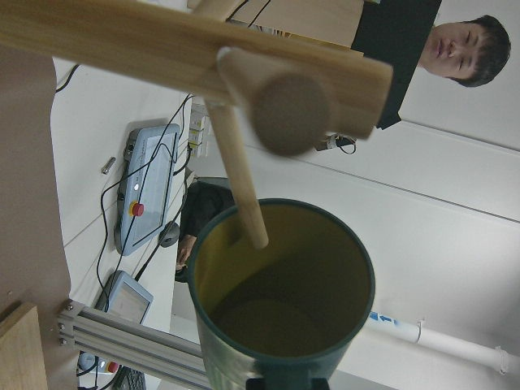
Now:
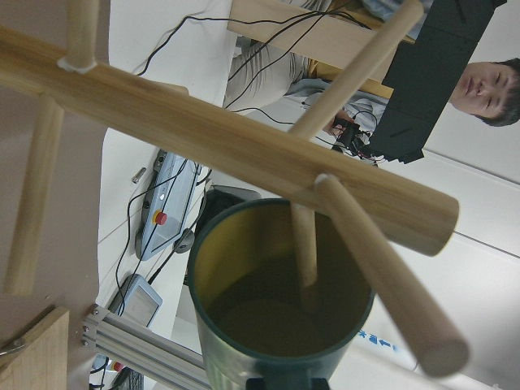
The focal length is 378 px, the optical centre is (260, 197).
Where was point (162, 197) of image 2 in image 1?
[136, 187]
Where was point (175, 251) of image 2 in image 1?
[160, 245]
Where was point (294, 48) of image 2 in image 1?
[258, 19]
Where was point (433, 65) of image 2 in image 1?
[400, 24]
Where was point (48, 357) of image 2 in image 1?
[20, 357]
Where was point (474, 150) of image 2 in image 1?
[454, 117]
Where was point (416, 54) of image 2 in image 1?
[381, 14]
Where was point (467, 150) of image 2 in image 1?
[447, 117]
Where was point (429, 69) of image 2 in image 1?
[396, 28]
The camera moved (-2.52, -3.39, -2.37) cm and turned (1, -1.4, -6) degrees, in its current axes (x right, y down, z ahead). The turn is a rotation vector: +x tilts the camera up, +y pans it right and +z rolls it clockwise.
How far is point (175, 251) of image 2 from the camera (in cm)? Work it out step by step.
In image 1: (160, 245)
Lens distortion: small
With the camera's turn undone = (160, 245) rotated by (-1, 1.4, 6) degrees = (165, 241)
Shift in x = 165 - 175 = -10 px
Pixels from centre = 165 - 260 = -95 px
Depth = (focal length · move right - pixels from centre · move ahead) / shift = (378 · (-2.52) - (-95) · (-2.37)) / (-10) = (-952.56 - 225.15) / (-10) = -1177.71 / (-10) = 117.8 cm
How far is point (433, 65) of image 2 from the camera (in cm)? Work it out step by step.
In image 1: (400, 24)
Lens distortion: small
With the camera's turn undone = (400, 24) rotated by (-1, 1.4, 6) degrees = (427, 46)
Shift in y = 46 - 65 = -19 px
Pixels from centre = 46 - 197 = -151 px
Depth = (focal length · move down - pixels from centre · move ahead) / shift = (378 · (-3.39) - (-151) · (-2.37)) / (-19) = (-1281.42 - 357.87) / (-19) = -1639.29 / (-19) = 86.3 cm
